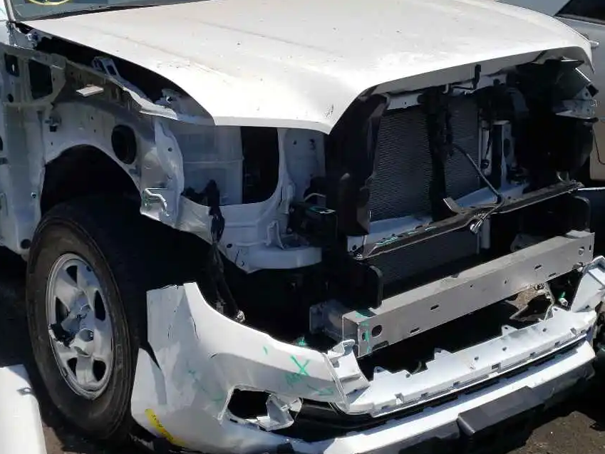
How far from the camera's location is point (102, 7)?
145 inches

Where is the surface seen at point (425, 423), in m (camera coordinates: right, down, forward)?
(0.37, 0.59, 2.89)

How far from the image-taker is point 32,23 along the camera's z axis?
3.41 meters

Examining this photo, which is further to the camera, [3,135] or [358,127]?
[3,135]

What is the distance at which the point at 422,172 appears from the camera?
122 inches

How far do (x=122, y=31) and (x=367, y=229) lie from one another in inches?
45.5

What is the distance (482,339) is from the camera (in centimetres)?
330

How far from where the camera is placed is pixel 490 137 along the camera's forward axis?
339 cm

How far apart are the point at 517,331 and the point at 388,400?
0.67m

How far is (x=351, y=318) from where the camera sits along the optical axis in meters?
2.71

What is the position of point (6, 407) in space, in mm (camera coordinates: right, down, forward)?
(-1079, 656, 3362)

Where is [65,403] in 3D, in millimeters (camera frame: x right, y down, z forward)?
(-854, 638, 3348)

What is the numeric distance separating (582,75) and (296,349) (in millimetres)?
1534

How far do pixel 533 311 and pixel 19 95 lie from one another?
6.87 ft

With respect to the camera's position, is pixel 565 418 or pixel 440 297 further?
pixel 565 418

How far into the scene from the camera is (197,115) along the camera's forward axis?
2.59m

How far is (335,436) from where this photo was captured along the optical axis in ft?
9.07

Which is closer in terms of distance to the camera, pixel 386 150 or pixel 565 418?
pixel 386 150

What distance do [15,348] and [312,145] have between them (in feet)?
6.69

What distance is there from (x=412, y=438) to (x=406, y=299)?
41 cm

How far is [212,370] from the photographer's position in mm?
2612
